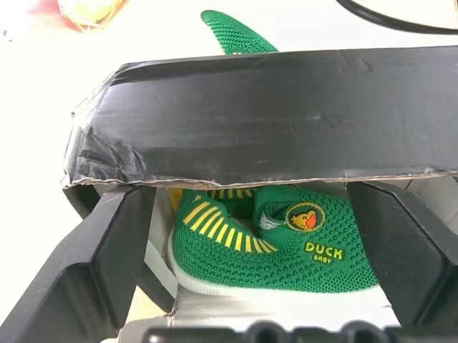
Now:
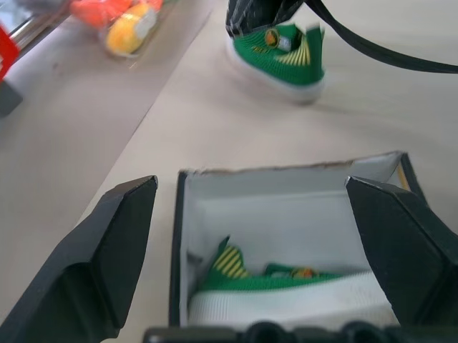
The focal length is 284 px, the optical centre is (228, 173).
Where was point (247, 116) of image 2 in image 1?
hidden
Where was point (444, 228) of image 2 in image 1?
on the gripper
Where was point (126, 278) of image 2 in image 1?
on the gripper
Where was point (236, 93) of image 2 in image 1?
hidden
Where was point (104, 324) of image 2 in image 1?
on the gripper
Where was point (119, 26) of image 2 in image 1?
out of view
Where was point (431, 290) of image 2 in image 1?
on the gripper
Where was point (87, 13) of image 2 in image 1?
out of view
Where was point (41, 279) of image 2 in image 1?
on the gripper
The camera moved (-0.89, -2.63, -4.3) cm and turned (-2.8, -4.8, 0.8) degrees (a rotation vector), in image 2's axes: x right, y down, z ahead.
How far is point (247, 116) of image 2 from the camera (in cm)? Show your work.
In image 1: hidden, so can't triangulate
Depth ≈ 33.5 cm
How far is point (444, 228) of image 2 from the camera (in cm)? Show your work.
In image 1: it moves with the camera, so can't triangulate
Depth ≈ 6.6 cm
